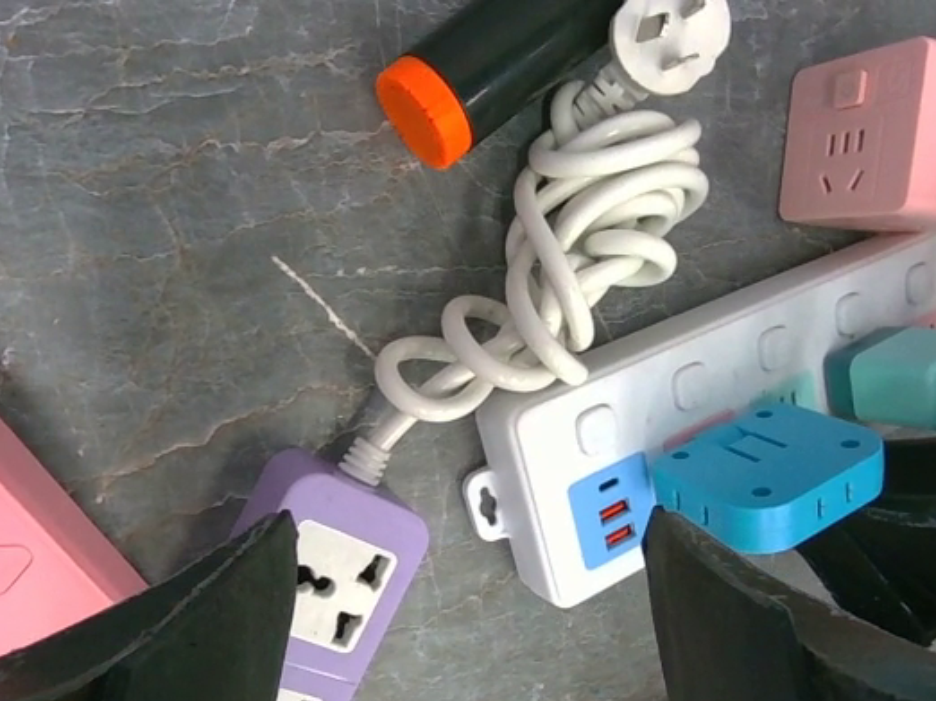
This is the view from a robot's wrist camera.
### From the camera's view, does putting your hand on the right side of the white power strip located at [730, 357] and pushing move the white power strip toward the free teal socket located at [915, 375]?
No

### If the image were spun a whole turn in its own plane, would the white power strip lie to the left or right of the free teal socket?
Left

### Which of the white plug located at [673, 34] or the white power strip has the larger y coordinate if y increases downward in the image?
The white power strip

### For a grab at the centre of this view, which way would the grab be too far relative to the white plug, right or left?
Left

### Suppose the lens faces north horizontally: is the blue plug adapter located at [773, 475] more to the east or west of the image centre?
East

